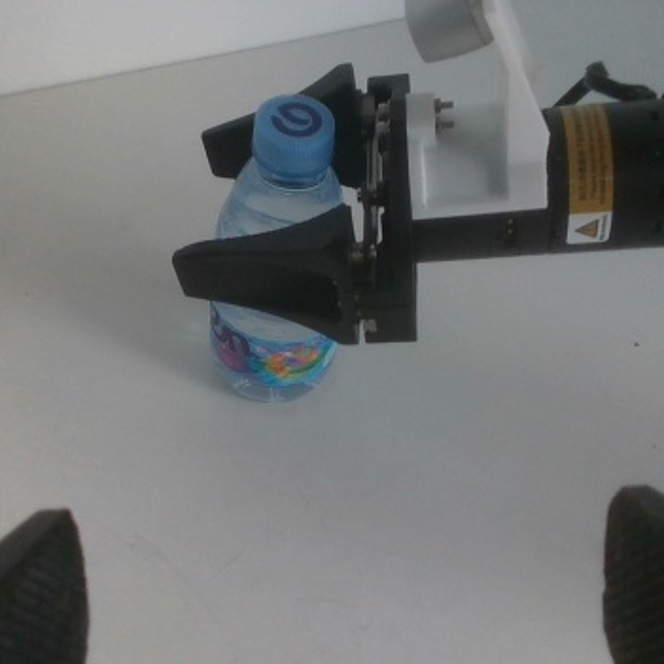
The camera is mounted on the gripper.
The gripper should point straight at the bottle at pixel (280, 203). How far must it move in each in-plane direction?
left by 2cm, then up by 0cm
find the forward offset of the bottle at pixel (280, 203) from the fingertips along the gripper's pointing direction
about 24cm
